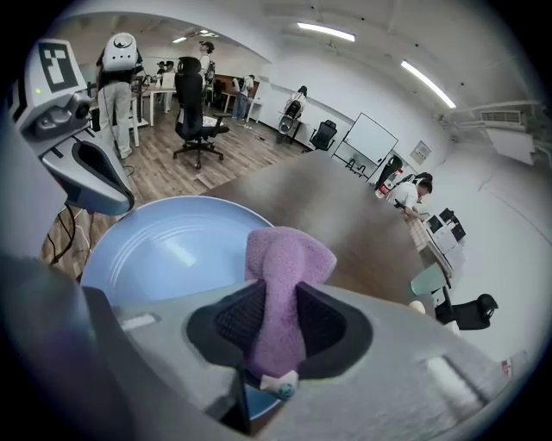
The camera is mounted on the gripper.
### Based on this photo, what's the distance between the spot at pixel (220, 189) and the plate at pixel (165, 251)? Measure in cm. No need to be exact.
15

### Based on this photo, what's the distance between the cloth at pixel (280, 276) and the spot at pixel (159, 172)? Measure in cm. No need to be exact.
178

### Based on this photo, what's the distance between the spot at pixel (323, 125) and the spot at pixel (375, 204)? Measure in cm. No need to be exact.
370

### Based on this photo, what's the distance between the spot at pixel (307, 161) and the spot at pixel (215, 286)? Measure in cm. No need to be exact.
59

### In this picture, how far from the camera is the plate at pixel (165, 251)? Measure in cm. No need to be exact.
13

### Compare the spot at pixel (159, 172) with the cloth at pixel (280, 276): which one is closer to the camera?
cloth at pixel (280, 276)

